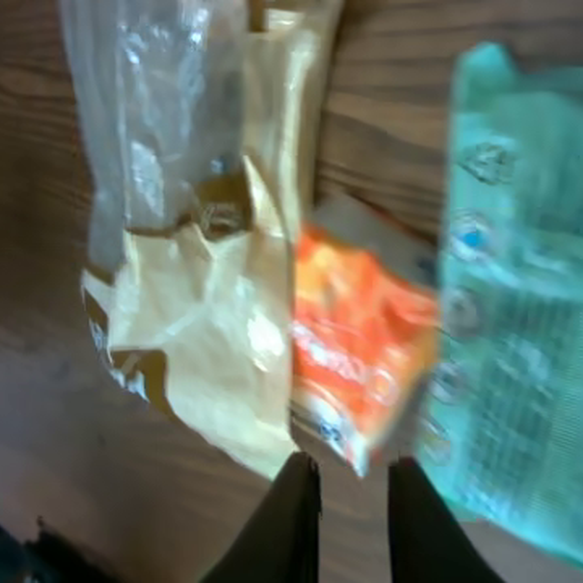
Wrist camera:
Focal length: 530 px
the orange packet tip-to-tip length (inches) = 3.3
